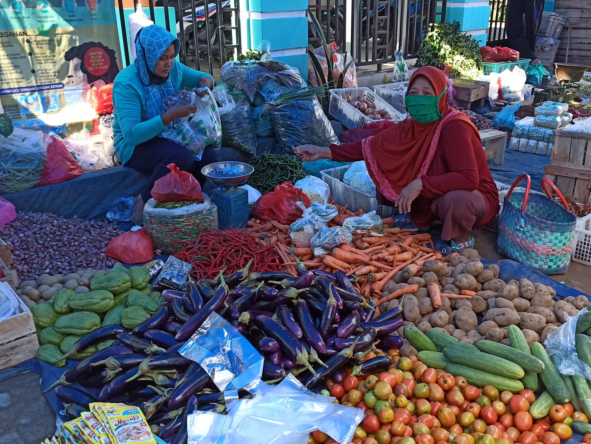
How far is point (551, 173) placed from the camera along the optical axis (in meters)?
4.74

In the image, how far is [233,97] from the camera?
5.68 meters

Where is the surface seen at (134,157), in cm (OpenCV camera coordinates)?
(-146, -59, 495)

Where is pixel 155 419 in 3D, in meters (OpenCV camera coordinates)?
(-0.63, 0.89, 2.39)

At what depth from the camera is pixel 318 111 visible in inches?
226

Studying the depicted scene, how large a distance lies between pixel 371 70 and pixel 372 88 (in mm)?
1555

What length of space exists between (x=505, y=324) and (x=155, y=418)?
1.92m

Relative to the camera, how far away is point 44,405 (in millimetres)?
2723

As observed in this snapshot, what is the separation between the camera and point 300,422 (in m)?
2.30

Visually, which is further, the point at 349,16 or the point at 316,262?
the point at 349,16

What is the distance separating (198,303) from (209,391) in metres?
0.59

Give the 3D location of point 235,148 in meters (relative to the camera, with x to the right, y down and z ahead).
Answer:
(-0.62, -0.75, 5.52)

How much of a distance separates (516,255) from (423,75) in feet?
4.97

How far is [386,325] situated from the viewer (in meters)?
2.89

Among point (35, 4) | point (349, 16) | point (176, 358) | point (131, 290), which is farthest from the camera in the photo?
point (349, 16)

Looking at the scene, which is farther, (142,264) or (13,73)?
(13,73)

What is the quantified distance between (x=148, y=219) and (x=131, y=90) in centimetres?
123

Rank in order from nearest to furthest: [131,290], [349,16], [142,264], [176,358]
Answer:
1. [176,358]
2. [131,290]
3. [142,264]
4. [349,16]

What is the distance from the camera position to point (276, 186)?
15.2ft

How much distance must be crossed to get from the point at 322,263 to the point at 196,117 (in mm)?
1924

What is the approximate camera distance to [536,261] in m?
3.82

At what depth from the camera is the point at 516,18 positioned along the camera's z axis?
10269mm

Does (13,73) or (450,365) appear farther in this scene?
(13,73)
